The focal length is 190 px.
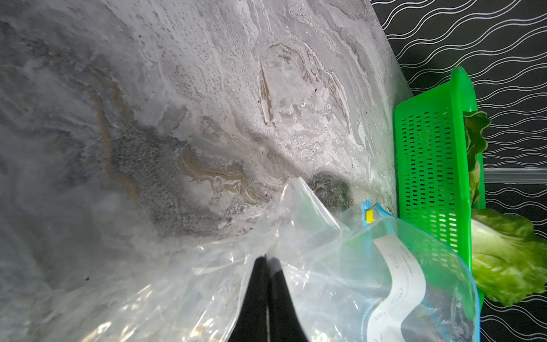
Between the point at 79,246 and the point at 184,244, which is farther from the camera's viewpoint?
the point at 184,244

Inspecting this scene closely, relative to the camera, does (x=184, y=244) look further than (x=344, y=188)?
No

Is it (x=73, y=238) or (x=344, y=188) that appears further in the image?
(x=344, y=188)

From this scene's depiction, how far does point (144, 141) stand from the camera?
0.12m

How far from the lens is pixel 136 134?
0.11 metres

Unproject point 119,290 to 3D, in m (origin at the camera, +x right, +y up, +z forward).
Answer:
(-0.087, -0.063, 0.110)

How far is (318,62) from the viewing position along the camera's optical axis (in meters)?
0.23

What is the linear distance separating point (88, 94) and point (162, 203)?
69 mm

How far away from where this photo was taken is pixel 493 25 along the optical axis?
1.069 feet

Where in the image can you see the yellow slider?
(369, 215)

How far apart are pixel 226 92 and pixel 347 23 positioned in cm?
23.8

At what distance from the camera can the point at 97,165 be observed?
0.10 metres

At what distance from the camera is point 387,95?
0.36 meters

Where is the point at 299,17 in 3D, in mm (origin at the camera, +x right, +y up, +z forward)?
(29, 162, 208)

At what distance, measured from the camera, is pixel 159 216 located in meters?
0.12

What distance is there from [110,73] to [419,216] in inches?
17.38

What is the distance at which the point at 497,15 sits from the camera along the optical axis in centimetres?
31.2

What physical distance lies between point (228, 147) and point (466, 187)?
363 mm
